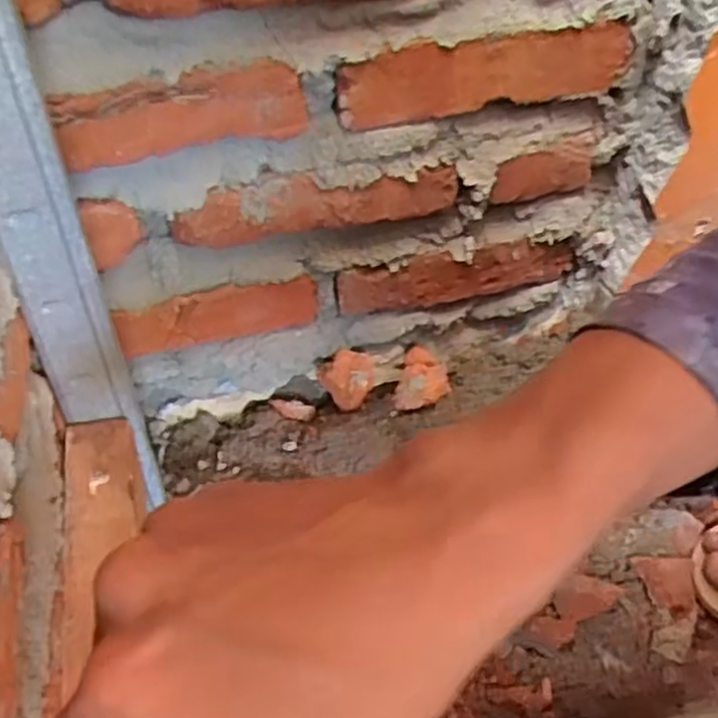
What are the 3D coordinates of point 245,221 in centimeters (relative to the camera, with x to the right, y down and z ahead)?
(-7.2, -8.7, 46.8)

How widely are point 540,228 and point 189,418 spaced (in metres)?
0.301

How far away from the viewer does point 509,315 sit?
23.95 inches

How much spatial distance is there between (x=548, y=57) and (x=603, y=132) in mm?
84

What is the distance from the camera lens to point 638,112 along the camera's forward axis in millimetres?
510

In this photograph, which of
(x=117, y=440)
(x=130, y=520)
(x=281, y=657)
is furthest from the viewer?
(x=117, y=440)

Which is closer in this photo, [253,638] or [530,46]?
[253,638]

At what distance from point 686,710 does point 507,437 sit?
370mm

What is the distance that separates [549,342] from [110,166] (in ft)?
1.209

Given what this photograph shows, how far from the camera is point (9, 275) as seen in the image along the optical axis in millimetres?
345

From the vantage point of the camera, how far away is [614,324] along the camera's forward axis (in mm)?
213

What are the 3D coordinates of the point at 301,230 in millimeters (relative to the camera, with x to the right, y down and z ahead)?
(-38, -85, 493)

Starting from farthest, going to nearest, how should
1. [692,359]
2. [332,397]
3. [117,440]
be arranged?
[332,397] > [117,440] > [692,359]

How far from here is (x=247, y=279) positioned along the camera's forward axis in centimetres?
50.6

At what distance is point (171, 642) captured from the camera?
15.6 centimetres

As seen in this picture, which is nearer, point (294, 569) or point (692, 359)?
point (294, 569)

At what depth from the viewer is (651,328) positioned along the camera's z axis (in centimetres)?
20.8

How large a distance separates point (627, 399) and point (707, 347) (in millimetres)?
30

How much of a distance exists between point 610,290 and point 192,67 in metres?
0.355

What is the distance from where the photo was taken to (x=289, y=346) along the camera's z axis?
1.806 feet

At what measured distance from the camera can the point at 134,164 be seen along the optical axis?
42.5cm

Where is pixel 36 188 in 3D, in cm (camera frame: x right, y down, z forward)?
(-14.0, -7.4, 32.1)
